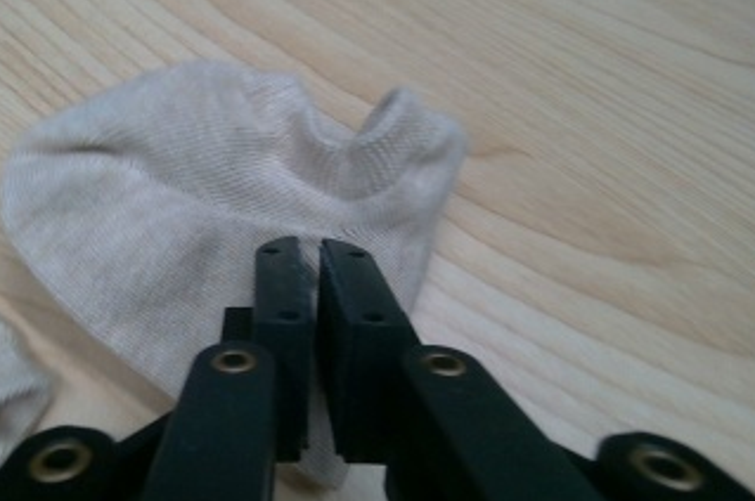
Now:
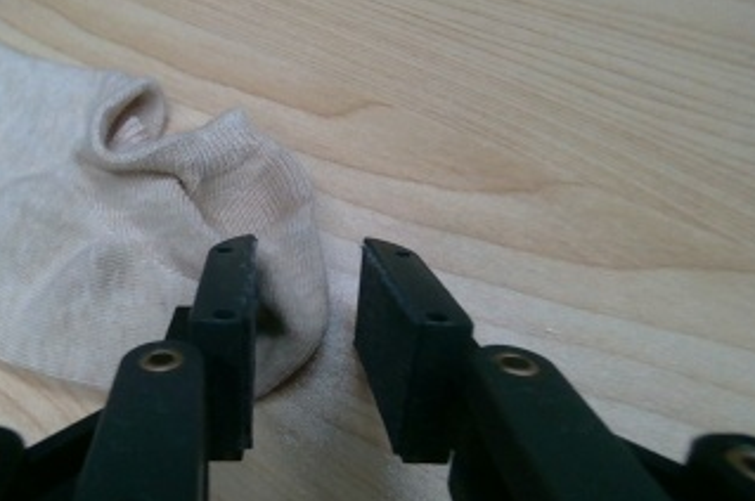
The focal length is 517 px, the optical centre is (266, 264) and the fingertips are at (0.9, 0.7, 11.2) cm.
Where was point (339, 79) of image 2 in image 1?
[481, 118]
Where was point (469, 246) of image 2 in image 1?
[601, 311]
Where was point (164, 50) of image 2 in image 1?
[310, 54]
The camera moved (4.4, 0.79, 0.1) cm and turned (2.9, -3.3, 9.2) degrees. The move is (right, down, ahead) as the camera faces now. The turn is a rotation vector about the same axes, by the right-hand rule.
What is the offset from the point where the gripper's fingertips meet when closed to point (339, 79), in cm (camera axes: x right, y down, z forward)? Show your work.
Match in image 1: (481, 118)
Lens distortion: small
Without the rotation = (481, 118) rotated by (-2.9, 3.3, -9.2) degrees = (489, 108)
Shift in x = 489 - 339 = 150 px
Pixels from centre = 489 - 266 = 223 px
Depth = (focal length * move right - pixels from centre * move ahead) / shift = (517 * 4.4 - 223 * 0.1) / 150 = (2274.8 - 22.3) / 150 = 2252.5 / 150 = 15.0 cm
Right of the camera = (x - centre x) * depth / focal length = (339 - 266) * 15.0 / 517 = 2.1 cm
Down from the camera = (y - centre y) * depth / focal length = (79 - 264) * 15.0 / 517 = -5.4 cm
Offset = (right, down, depth) - fingertips = (2.1, -5.4, 15.0) - (0.9, 0.7, 11.2) = (1.2, -6.1, 3.8) cm
Would closing now pinch that exact spot? no
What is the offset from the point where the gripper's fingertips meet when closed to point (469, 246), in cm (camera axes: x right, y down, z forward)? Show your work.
Match in image 1: (601, 311)
Lens distortion: small
Without the rotation = (601, 311) rotated by (-2.9, 3.3, -9.2) degrees = (652, 281)
Shift in x = 652 - 469 = 183 px
Pixels from centre = 652 - 266 = 386 px
Depth = (focal length * move right - pixels from centre * move ahead) / shift = (517 * 4.4 - 386 * 0.1) / 183 = (2274.8 - 38.6) / 183 = 2236.2 / 183 = 12.2 cm
Right of the camera = (x - centre x) * depth / focal length = (469 - 266) * 12.2 / 517 = 4.8 cm
Down from the camera = (y - centre y) * depth / focal length = (246 - 264) * 12.2 / 517 = -0.4 cm
Offset = (right, down, depth) - fingertips = (4.8, -0.4, 12.2) - (0.9, 0.7, 11.2) = (3.9, -1.1, 1.0) cm
Would closing now pinch that exact spot? maybe
